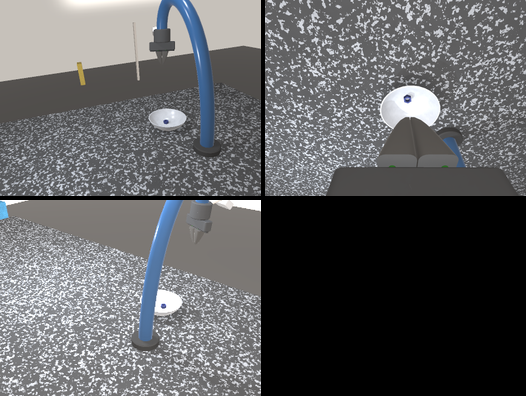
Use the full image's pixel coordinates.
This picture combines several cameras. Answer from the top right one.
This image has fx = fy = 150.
Prompt: left or right for the bowl at [416, 108]
Tell me briefly.
Response: Should be right.

Prompt: gripper pushed 4 inches where it points... still short of the nut at [408, 100]?
Response: yep

Prompt: So if I just push forward from here, do I pass within 2 inches of the nut at [408, 100]?
Response: nope

Prompt: how far ahead along the gripper direction is the bowl at [416, 108]
Answer in a sentence.
Response: The bowl at [416, 108] is 9.1 inches ahead.

